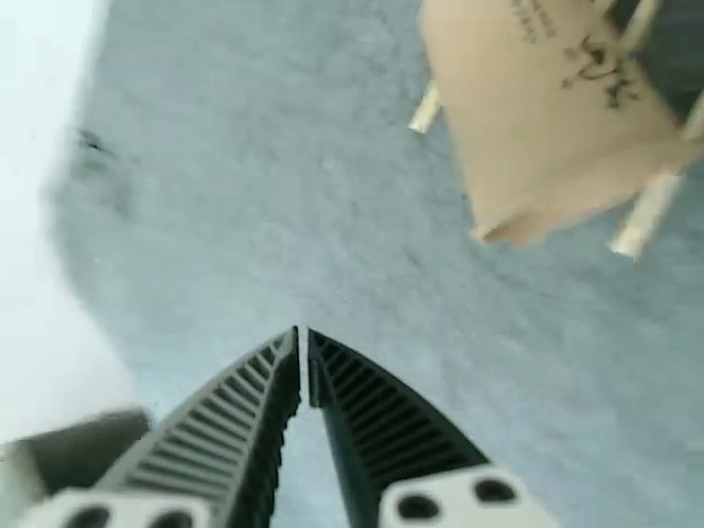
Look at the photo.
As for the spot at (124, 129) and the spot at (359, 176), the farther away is the spot at (124, 129).
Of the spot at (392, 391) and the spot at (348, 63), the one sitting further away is the spot at (348, 63).
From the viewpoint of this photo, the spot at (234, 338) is 35 centimeters away.
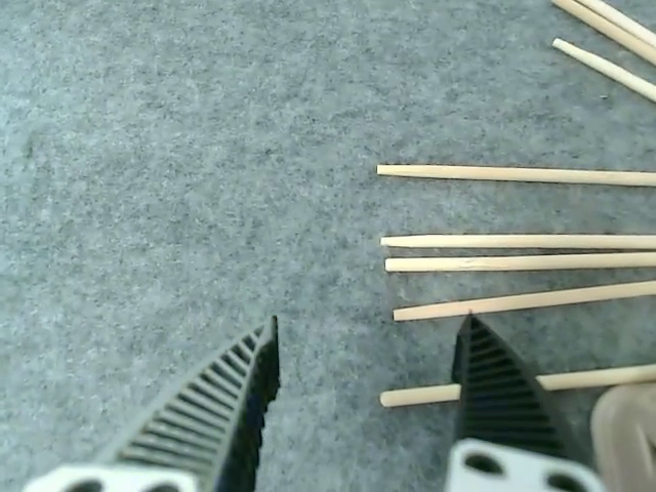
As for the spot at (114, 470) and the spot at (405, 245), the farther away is the spot at (405, 245).
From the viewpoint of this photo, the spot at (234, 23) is 21 centimeters away.
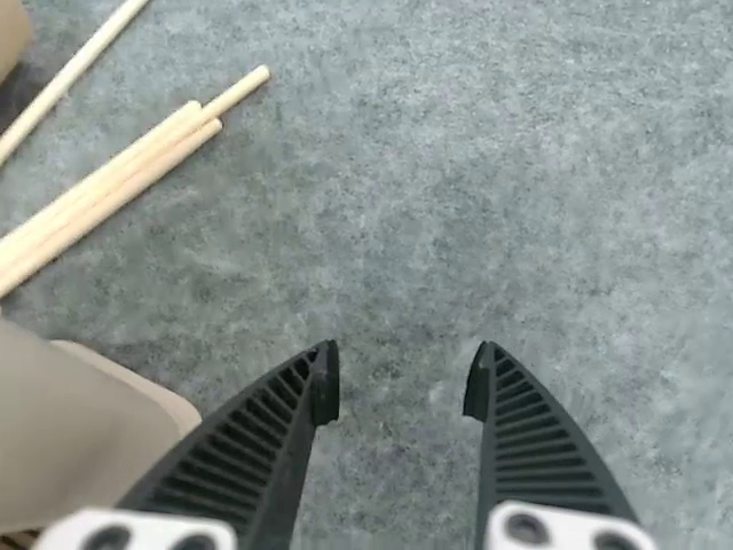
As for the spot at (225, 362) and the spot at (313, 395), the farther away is the spot at (225, 362).
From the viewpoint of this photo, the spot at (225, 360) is 18 centimeters away.
